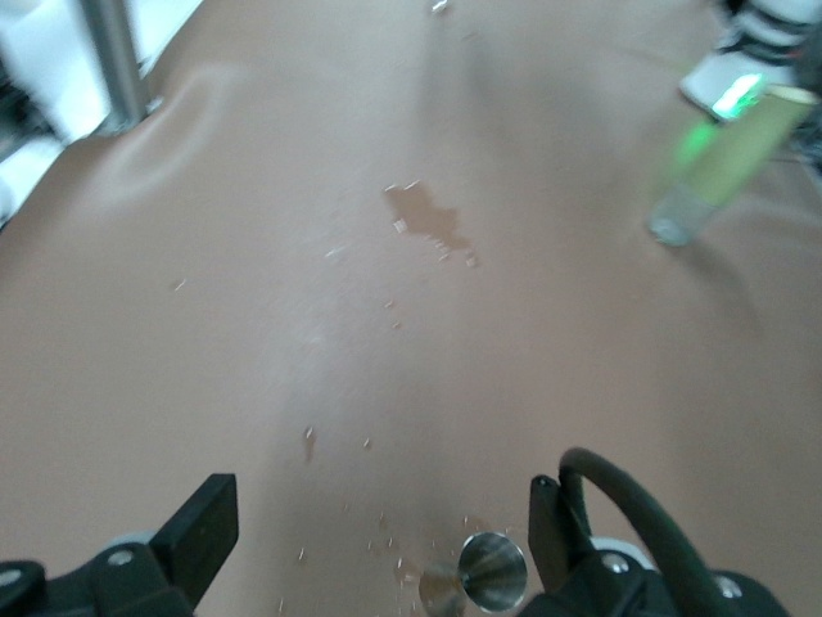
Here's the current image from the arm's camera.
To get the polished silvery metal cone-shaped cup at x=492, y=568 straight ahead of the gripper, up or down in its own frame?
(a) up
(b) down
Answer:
b
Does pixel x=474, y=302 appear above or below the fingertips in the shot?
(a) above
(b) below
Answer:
a
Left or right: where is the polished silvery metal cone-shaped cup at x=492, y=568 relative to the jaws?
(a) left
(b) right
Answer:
b
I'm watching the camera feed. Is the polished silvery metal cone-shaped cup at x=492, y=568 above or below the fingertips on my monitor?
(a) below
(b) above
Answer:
a
